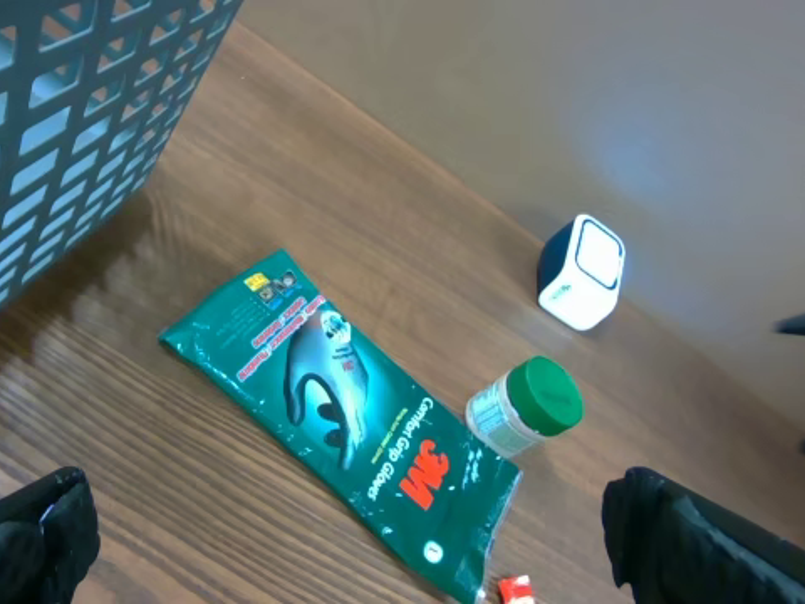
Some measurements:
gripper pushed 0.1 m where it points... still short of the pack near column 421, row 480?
Yes.
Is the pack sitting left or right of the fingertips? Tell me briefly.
Should be right.
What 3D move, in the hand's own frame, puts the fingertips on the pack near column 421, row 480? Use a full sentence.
Move the gripper 0.048 m to the right, 0.236 m down and 0.247 m forward.
